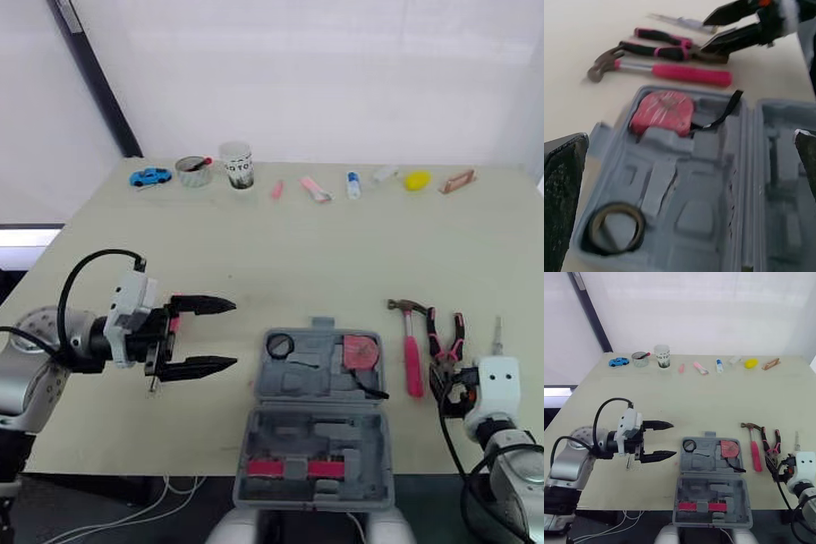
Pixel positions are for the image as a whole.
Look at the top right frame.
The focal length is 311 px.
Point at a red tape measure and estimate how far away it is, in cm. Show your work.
Position in the image: (662, 113)
Edge pixels: (634, 112), (693, 114)
Size in the image = sqrt((693 - 634)^2 + (114 - 112)^2) = 59 px
True size ≈ 5.9 cm
Distance from the camera = focal length * true size / size in the image = 311 * 5.9 / 59 = 31.1 cm
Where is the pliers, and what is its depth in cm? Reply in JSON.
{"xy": [662, 39], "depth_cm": 45.0}
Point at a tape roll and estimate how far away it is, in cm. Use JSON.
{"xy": [615, 227], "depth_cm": 22.0}
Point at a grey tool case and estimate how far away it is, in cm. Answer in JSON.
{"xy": [789, 195], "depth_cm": 24.2}
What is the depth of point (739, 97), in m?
0.319
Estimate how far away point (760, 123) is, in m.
0.292
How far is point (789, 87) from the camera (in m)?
0.366
